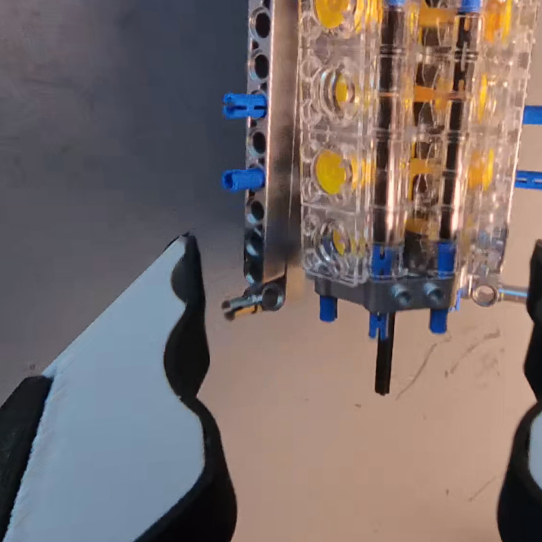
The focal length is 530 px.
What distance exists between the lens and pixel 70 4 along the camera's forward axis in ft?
0.608

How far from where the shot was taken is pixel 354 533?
22.4 cm

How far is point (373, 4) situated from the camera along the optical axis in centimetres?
10.1

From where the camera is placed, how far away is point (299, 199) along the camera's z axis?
132 millimetres

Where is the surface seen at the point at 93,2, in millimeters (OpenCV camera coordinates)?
(-51, -82, 183)

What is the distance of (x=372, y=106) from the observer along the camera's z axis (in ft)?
0.349

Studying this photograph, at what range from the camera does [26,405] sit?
3.58 inches

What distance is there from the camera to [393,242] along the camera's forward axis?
114 mm

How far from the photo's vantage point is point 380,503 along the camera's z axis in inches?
8.53

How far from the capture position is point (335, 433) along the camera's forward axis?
0.693ft
